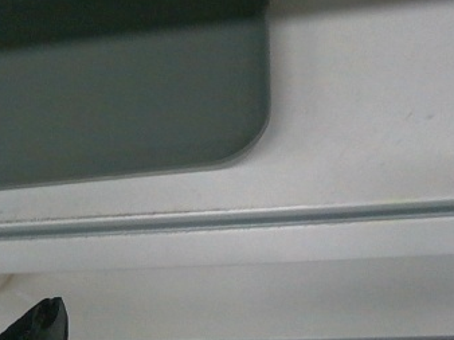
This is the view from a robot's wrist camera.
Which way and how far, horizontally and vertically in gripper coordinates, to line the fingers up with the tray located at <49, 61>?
Move the gripper 0.128 m left and 0.030 m down.
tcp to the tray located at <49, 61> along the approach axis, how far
It's 0.267 m.
